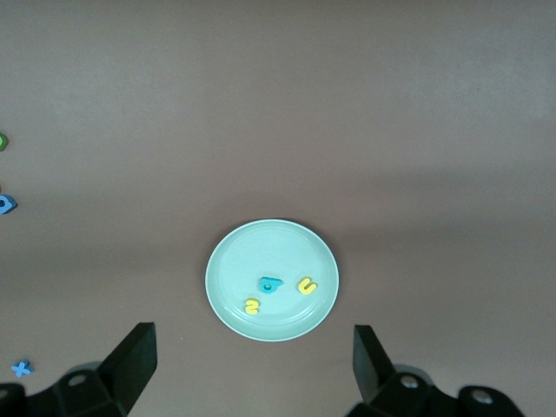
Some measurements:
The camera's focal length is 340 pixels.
Is the gripper going to be short of the blue plate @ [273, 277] even after moving 9.2 inches in the direction it points?
1. Yes
2. No
Answer: 1
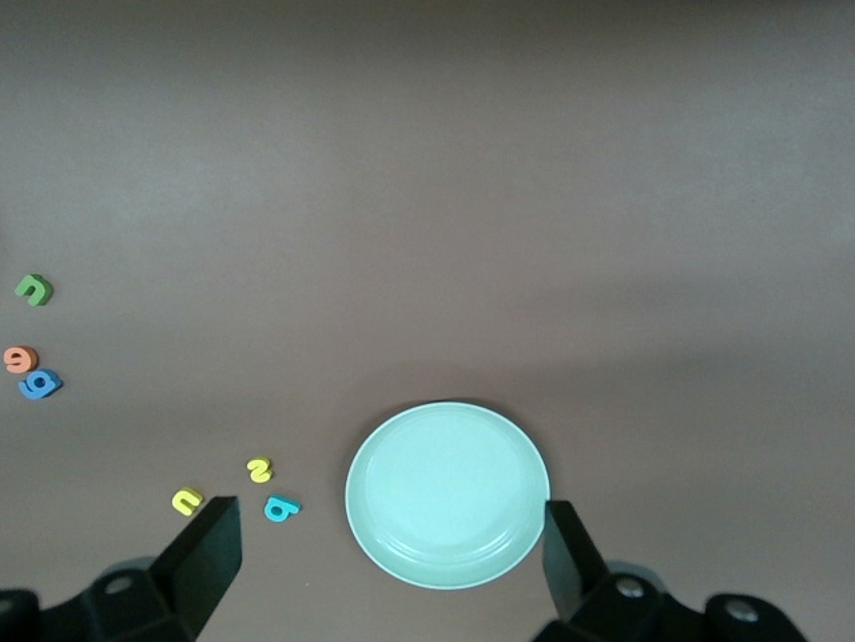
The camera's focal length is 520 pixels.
Is the gripper going to be short of the blue plate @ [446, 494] even after moving 20 inches in the direction it points?
1. No
2. Yes
Answer: 1
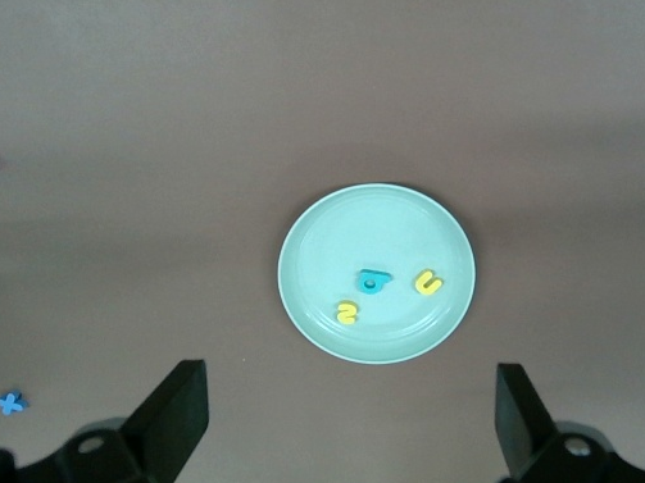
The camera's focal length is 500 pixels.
Is the gripper going to be short of the blue plate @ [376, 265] even after moving 7.9 inches in the direction it points?
1. Yes
2. No
Answer: 1
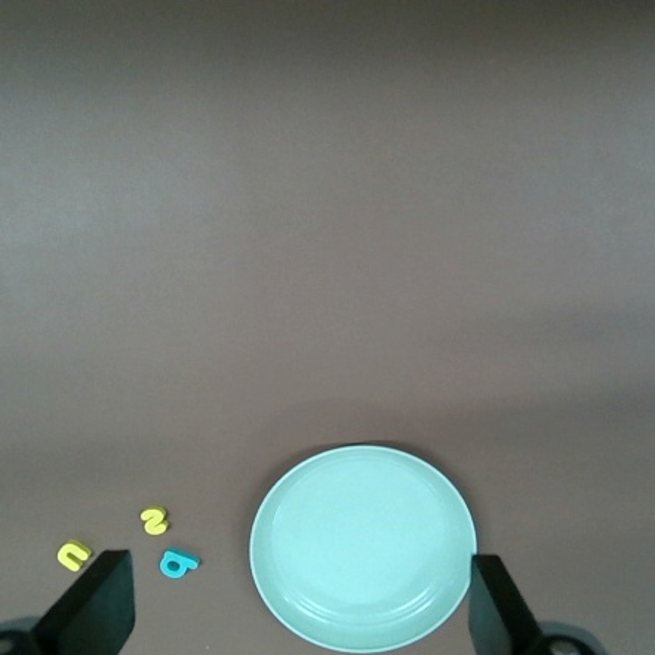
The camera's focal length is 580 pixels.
Is the gripper going to be short of the blue plate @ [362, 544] even after moving 31 inches in the direction it points?
1. Yes
2. No
Answer: 2
